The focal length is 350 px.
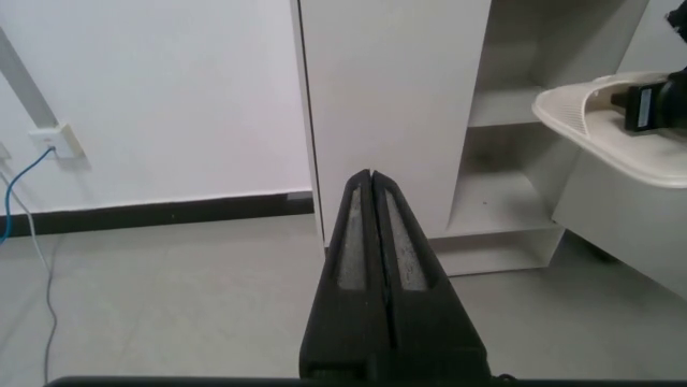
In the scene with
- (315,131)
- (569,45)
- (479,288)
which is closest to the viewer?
(315,131)

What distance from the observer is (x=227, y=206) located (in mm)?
798

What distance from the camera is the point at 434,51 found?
1.363 feet

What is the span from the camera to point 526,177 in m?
0.718

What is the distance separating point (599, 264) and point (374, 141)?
22.93 inches

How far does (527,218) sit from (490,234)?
104 mm

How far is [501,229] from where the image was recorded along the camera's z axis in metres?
0.627

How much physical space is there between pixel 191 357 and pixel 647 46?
804 mm

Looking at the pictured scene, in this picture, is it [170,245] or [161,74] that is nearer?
[161,74]

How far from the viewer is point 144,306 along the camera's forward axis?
67.3cm

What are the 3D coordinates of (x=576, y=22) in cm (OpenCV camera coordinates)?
(37.2, -27.1, 53.9)

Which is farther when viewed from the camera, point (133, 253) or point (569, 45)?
point (133, 253)

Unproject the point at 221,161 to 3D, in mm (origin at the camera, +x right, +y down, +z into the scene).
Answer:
(-250, -71, 744)

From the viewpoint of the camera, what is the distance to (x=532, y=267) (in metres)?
0.711

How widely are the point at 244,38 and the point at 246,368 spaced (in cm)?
56.2

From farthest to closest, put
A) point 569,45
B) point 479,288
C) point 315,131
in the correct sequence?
point 479,288 > point 569,45 > point 315,131

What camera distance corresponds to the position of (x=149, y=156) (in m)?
0.726

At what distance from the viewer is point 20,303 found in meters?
0.692

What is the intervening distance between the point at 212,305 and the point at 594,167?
0.693 metres

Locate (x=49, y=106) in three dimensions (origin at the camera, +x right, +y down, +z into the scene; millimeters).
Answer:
(-544, -165, 653)

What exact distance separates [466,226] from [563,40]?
0.349 m

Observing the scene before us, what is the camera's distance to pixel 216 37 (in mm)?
606

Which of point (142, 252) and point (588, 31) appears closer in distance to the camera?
point (588, 31)
